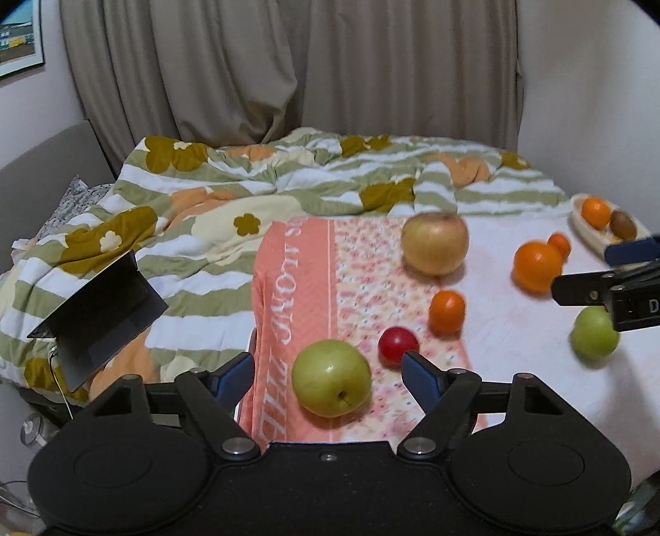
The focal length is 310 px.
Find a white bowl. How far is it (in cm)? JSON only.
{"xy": [585, 229], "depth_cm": 32.9}
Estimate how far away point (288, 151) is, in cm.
110.6
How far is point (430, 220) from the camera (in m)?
0.289
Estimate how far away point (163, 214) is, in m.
0.800
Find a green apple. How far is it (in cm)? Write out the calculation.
Pixel: (331, 374)
Opposite edges: (295, 395), (365, 360)
Size in pixels = sqrt((365 - 295)^2 + (395 - 360)^2) = 78 px
True size ≈ 5.2 cm
Distance = focal length * true size / size in pixels = 310 * 5.2 / 78 = 20.7 cm
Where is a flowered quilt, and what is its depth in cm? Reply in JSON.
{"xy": [193, 209], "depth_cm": 79.5}
